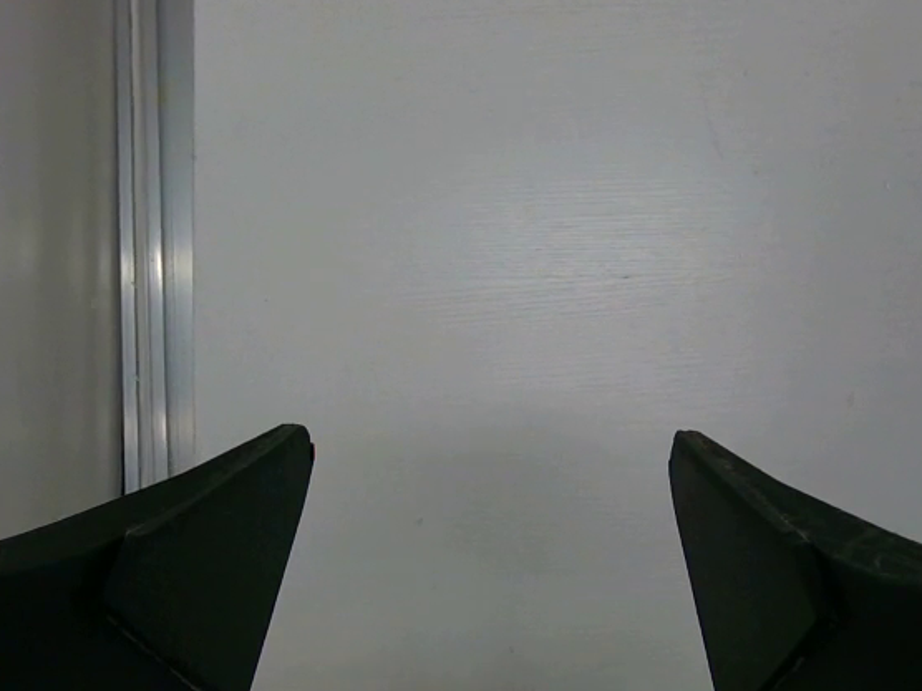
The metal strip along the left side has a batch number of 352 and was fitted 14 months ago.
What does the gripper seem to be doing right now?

Hovering open over a pale surface, holding nothing.

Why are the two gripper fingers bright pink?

They aren't pink; they're black.

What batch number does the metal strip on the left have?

The metal strip's batch number is 352.

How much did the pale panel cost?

Can't tell from the photo.

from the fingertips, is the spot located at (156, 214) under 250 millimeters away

no

